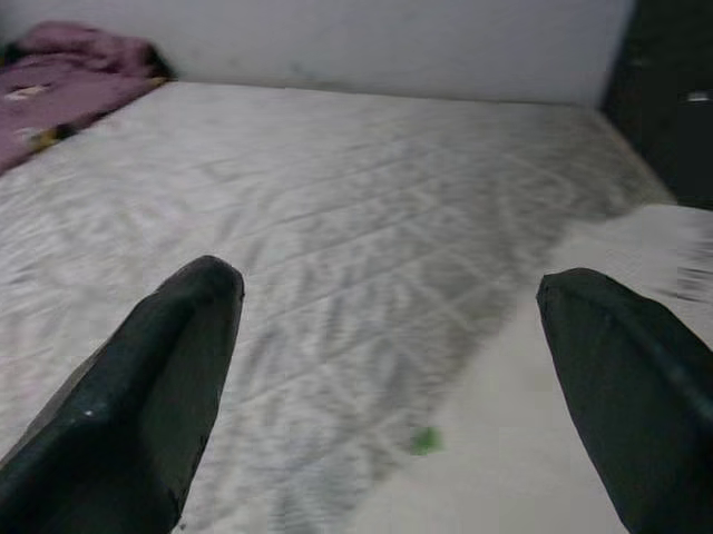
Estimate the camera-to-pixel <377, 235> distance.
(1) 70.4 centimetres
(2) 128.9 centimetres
1
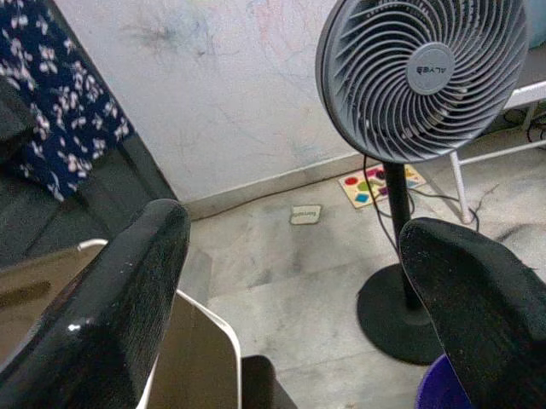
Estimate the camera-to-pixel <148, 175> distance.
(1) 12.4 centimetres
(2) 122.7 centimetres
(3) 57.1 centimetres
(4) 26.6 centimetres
2
